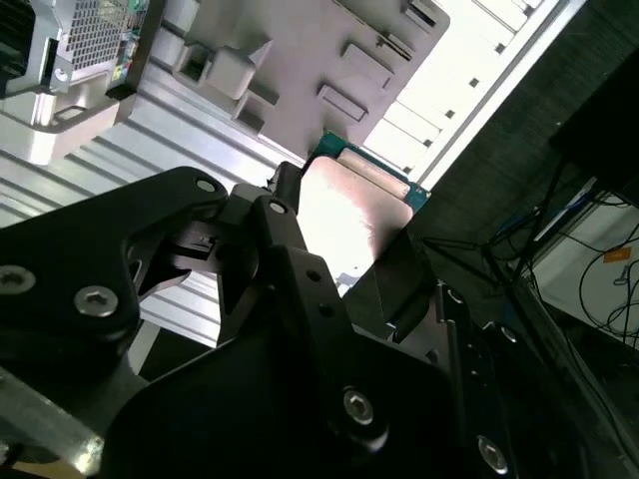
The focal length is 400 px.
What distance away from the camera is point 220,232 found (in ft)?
0.337

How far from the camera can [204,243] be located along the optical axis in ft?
0.339

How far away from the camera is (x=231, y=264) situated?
0.108 m

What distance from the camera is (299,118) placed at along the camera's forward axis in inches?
17.46

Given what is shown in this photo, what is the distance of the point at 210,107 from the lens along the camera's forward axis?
0.447m

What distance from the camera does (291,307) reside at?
3.05 inches

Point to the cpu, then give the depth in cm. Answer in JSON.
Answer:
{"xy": [350, 215], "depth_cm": 14.5}

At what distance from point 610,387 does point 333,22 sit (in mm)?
2019

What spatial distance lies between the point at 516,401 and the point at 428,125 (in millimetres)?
400

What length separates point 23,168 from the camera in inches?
19.38

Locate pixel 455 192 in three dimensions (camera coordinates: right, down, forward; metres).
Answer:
(0.484, -0.160, 1.389)

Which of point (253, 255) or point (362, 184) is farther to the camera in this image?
point (362, 184)

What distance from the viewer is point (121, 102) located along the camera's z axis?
0.396 metres

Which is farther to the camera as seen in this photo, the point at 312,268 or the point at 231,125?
the point at 231,125

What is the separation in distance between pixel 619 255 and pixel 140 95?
5.096ft

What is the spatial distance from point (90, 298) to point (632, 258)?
1.711 m

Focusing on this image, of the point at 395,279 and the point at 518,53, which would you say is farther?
the point at 518,53

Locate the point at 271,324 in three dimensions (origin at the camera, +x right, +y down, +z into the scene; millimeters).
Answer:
(-9, 17, 79)
